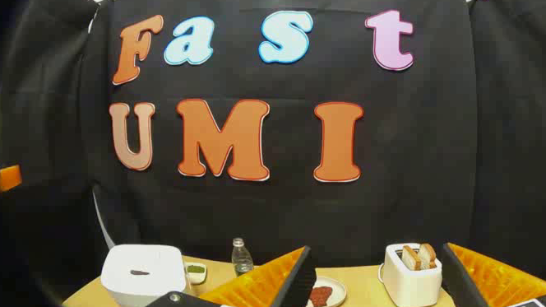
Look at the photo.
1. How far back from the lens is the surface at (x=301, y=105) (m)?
The depth of the surface at (x=301, y=105) is 0.881 meters.
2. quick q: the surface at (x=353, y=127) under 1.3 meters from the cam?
Yes
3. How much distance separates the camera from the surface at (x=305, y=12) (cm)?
The surface at (x=305, y=12) has a depth from the camera of 85.9 centimeters.
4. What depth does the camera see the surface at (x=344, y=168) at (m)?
The range from the camera to the surface at (x=344, y=168) is 0.872 meters.
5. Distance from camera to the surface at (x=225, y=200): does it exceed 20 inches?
Yes
